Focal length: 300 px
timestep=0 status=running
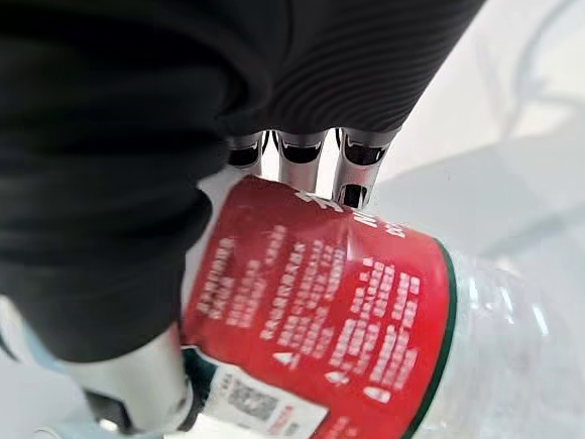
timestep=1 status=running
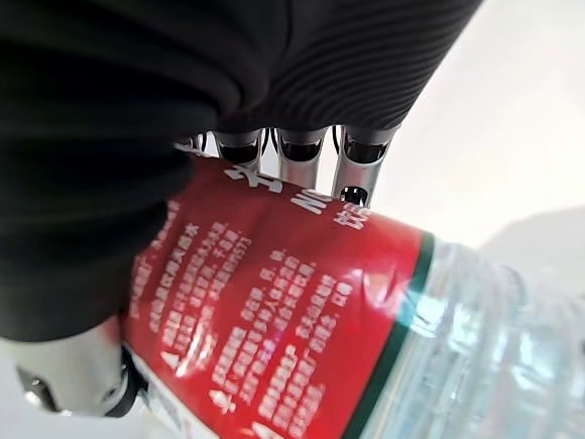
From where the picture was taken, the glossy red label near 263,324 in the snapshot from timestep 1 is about 3 inches away.
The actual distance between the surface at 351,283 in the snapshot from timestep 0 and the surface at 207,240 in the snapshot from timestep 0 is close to 2 inches.
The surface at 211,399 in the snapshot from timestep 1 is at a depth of 3 inches.
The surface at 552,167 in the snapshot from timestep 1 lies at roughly 8 inches from the camera.
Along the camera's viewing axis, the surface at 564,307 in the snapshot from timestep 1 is 3 inches out.
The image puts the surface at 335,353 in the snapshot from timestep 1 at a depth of 3 inches.
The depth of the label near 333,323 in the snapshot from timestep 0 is 4 inches.
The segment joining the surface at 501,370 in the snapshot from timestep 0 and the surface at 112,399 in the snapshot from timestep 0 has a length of 4 inches.
